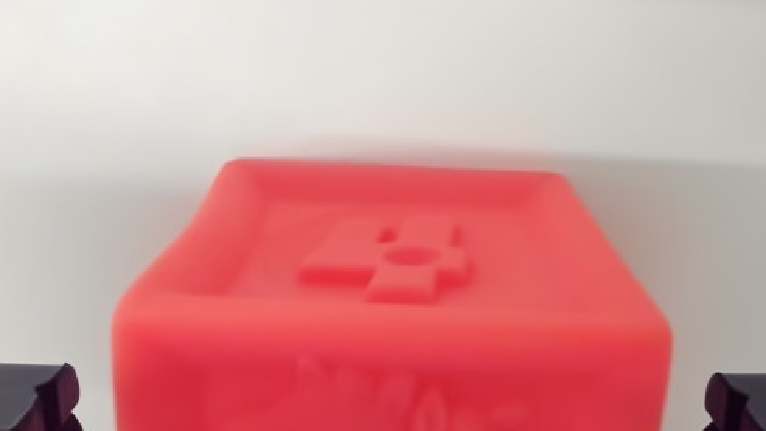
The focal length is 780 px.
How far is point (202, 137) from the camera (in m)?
0.121
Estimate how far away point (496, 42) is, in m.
0.116
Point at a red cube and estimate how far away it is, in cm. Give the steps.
Location: (375, 360)
Edge pixels: (115, 357), (668, 357)
Size in pixels = 668 - 115 = 553 px
Actual size ~ 5.3 cm
Distance = focal length * actual size / size in pixels = 780 * 5.3 / 553 = 7.5 cm
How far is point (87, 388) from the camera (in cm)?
13.3
